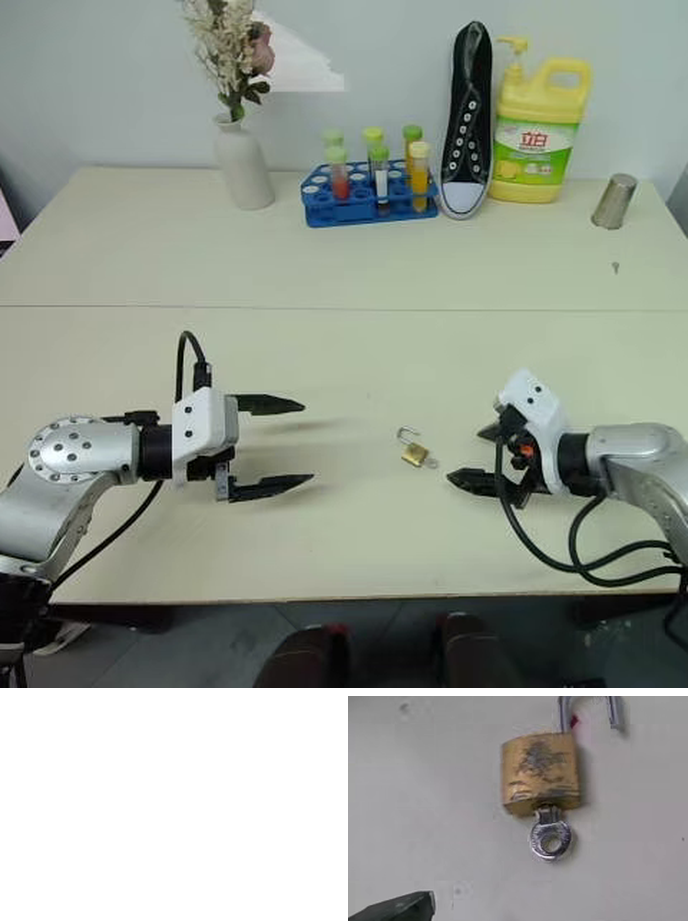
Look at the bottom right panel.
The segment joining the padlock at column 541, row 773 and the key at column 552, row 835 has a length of 1.9 cm.
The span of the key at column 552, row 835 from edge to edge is 1.2 cm.
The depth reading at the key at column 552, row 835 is 14.4 cm.
